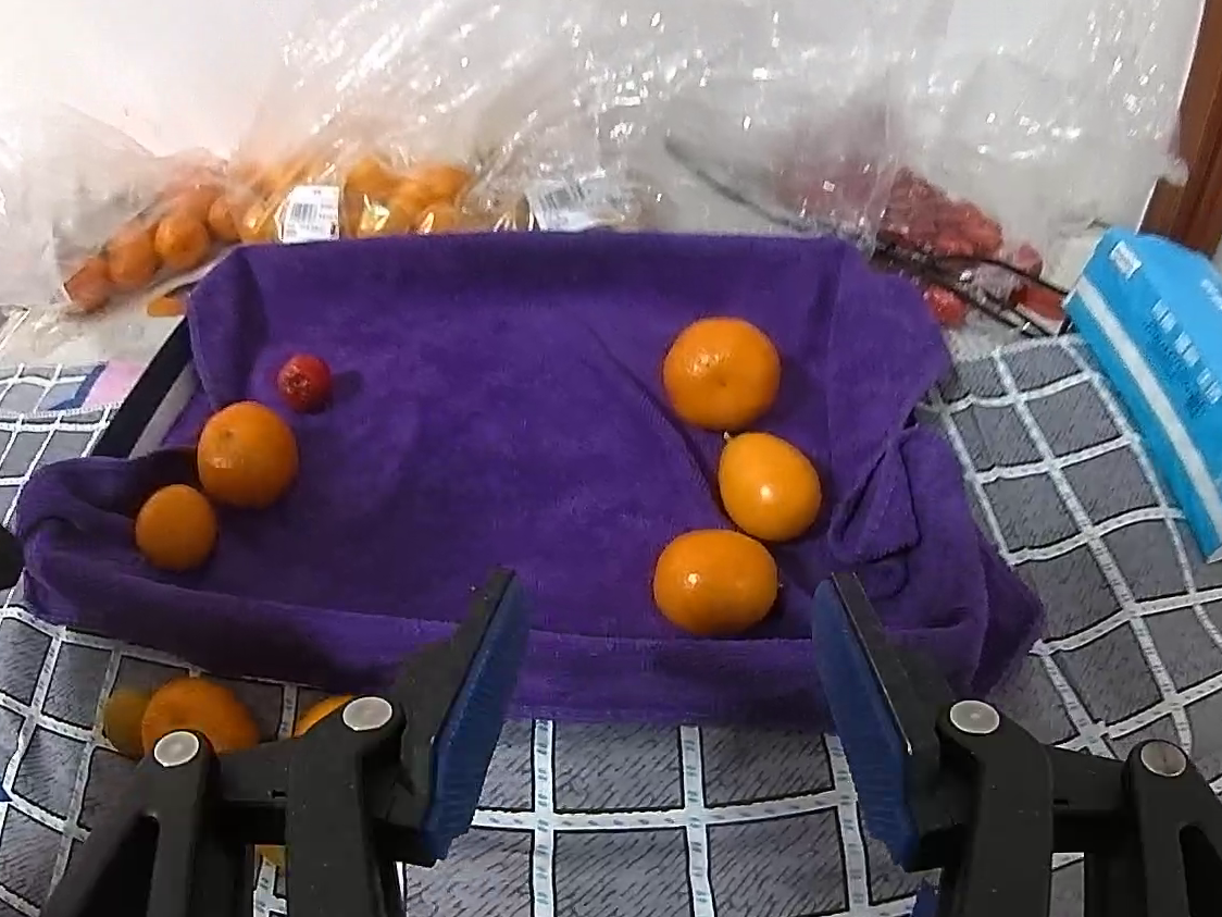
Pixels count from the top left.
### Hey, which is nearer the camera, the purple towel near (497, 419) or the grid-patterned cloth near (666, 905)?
grid-patterned cloth

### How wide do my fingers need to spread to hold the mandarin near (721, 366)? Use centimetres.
4.3

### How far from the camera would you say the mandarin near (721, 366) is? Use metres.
0.238

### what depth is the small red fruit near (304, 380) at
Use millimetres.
250

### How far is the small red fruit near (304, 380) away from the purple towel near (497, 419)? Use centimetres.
8.6

